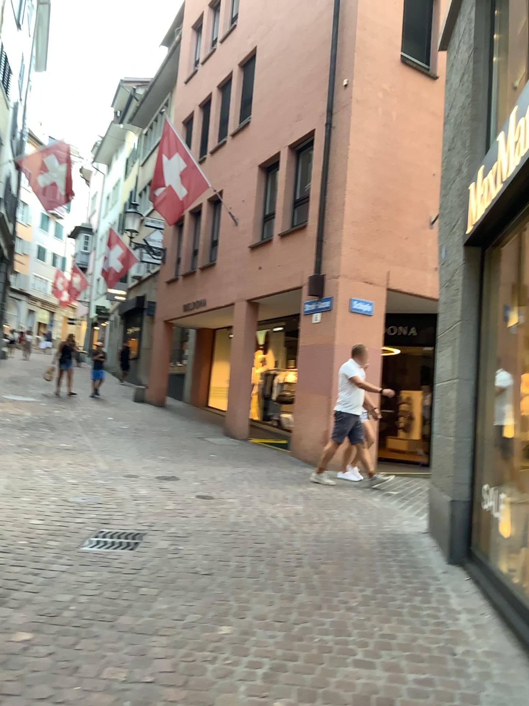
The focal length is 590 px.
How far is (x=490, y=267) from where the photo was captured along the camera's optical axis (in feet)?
14.8

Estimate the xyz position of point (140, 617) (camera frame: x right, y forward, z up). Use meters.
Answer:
(-0.62, 2.95, -1.37)

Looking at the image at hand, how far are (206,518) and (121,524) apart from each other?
708 mm

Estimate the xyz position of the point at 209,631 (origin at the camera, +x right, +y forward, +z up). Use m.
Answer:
(-0.26, 2.85, -1.39)

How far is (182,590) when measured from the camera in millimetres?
3340

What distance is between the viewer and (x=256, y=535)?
4.52m

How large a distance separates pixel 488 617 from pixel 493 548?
0.86m

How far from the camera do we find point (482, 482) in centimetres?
432

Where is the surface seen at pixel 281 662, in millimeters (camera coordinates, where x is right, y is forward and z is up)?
(78, 2604, -1401)

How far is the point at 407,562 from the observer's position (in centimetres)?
413

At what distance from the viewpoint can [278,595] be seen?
336cm

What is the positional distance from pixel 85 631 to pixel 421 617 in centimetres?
174

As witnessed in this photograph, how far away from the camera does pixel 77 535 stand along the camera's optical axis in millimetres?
4223

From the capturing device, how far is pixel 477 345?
4.43 metres

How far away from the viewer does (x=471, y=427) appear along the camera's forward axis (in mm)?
4418
